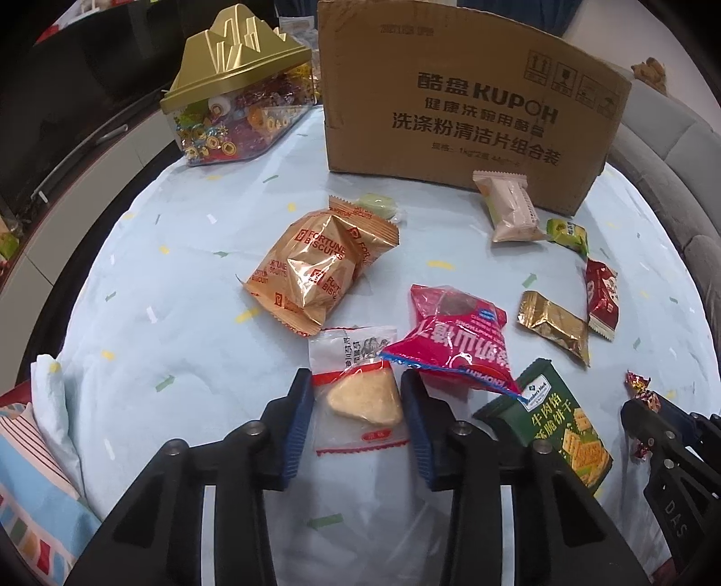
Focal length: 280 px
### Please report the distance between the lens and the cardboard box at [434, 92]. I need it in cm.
14.0

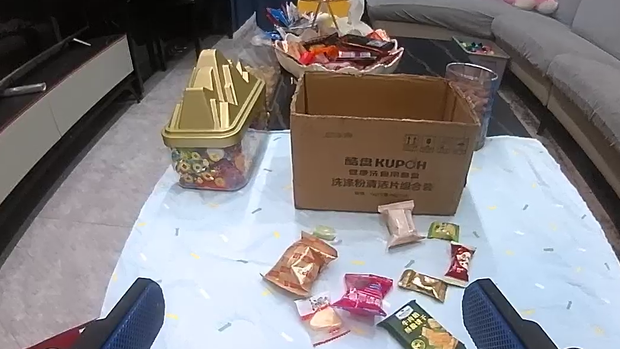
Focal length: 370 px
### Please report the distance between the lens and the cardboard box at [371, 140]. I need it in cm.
43.1

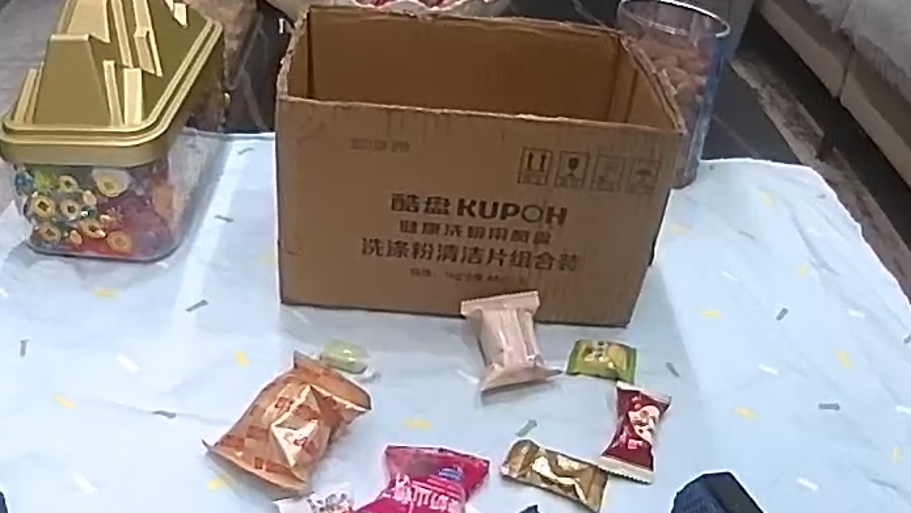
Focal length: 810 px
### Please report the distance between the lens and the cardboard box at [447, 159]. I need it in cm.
44.3

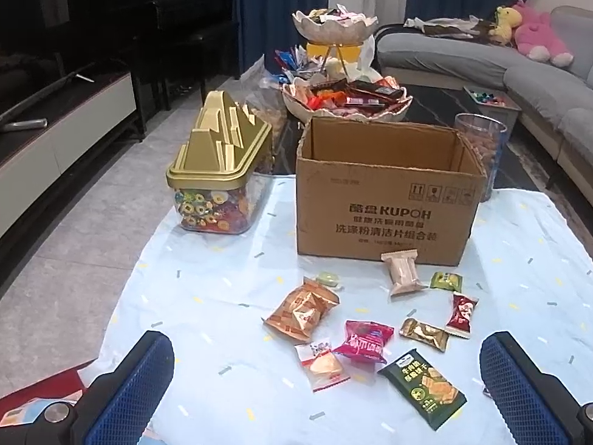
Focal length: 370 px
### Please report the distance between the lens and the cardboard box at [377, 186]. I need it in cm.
44.2

